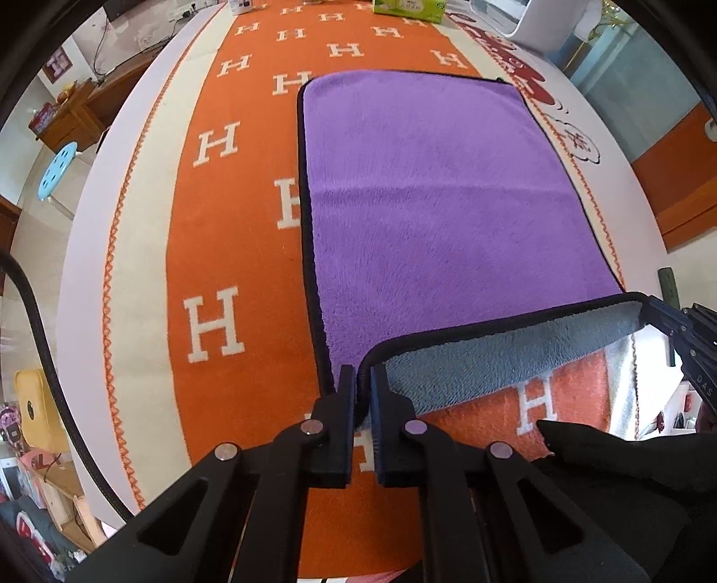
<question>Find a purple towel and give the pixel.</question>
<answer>429,189</answer>
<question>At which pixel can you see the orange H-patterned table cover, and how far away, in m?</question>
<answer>215,233, 0.187 m</answer>
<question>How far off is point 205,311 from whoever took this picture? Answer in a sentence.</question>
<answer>Point 205,311 sits 0.175 m from the camera.</answer>
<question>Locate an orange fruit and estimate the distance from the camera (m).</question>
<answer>This image doesn't seem to have an orange fruit in it.</answer>
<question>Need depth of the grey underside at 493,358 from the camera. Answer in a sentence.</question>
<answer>The camera sees the grey underside at 493,358 at a depth of 0.141 m.</answer>
